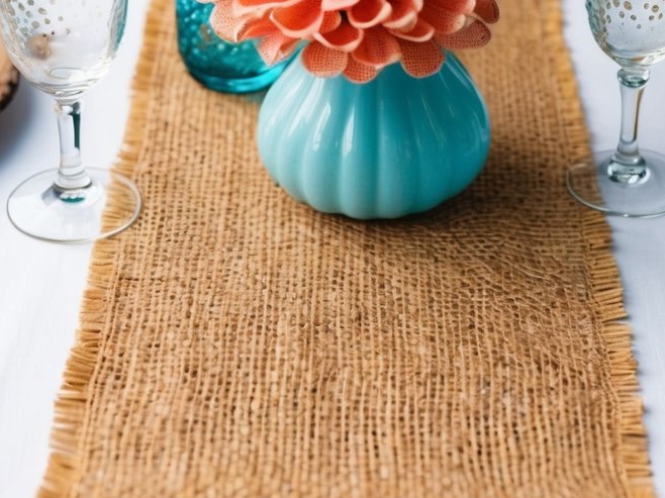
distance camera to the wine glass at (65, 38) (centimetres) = 118.5
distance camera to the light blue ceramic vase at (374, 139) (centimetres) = 121.8
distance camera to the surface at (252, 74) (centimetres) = 135.5
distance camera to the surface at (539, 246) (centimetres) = 123.2
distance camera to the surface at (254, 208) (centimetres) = 125.7
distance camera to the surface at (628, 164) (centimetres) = 129.0
